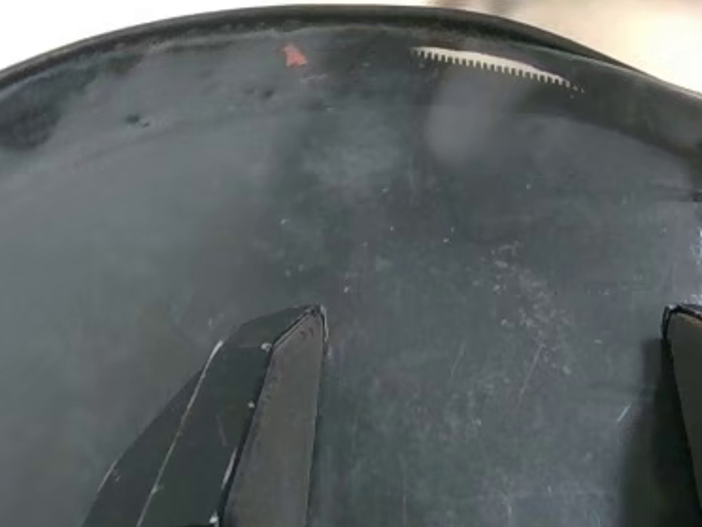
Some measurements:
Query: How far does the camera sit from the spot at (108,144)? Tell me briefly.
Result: 5.6 inches from the camera.
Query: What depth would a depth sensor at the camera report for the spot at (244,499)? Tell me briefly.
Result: Looks like 2.6 inches.
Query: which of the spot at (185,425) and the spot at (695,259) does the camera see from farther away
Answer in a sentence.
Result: That would be the spot at (695,259).
